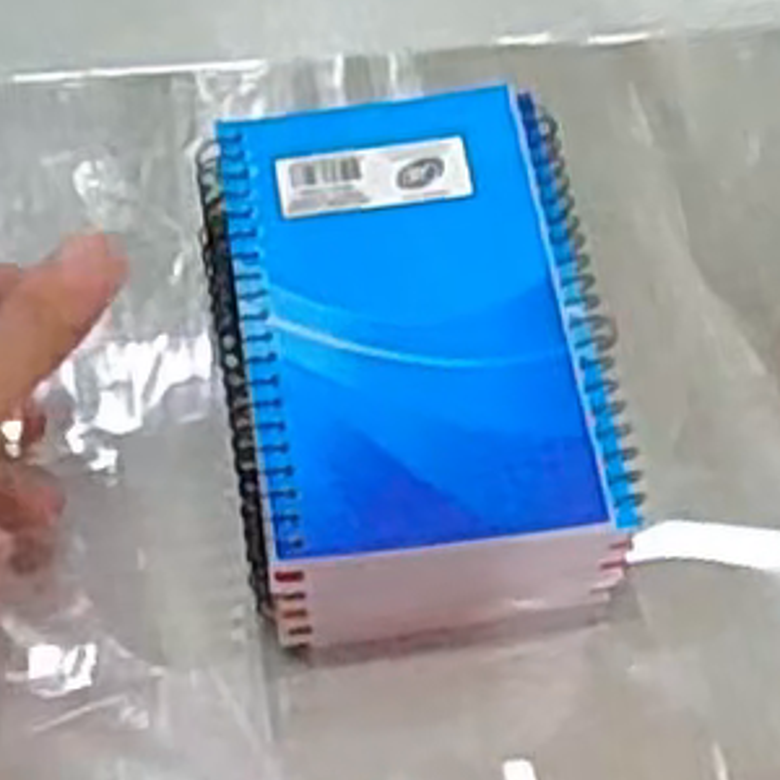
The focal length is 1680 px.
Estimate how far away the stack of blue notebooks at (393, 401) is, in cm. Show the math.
Endpoints: (371, 102), (454, 635)
Physical size ≈ 14.4 cm
Apparent size = √((454 − 371)² + (635 − 102)²) = 539 px
Depth = focal length × physical size / apparent size = 1680 × 14.4 / 539 = 44.9 cm
